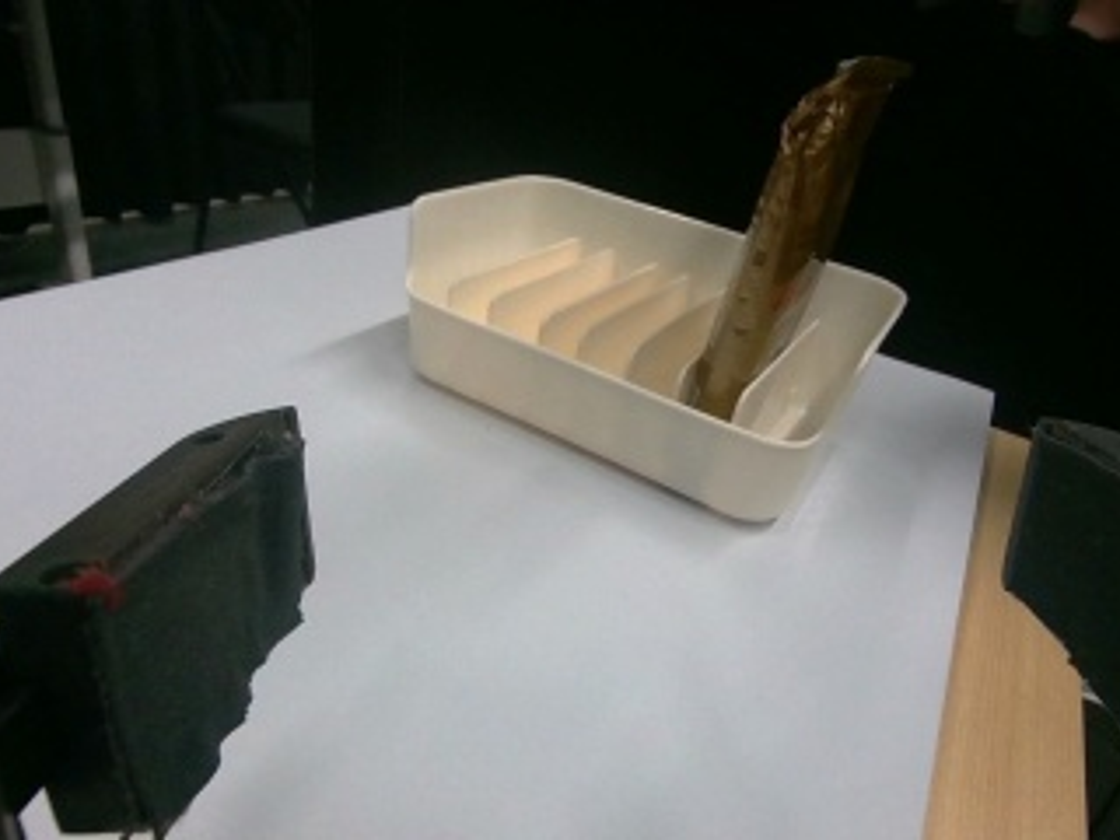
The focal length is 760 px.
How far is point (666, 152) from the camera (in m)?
1.021
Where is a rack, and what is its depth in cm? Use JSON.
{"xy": [617, 421], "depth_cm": 34.7}
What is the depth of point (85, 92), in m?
1.948
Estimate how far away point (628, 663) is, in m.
0.263
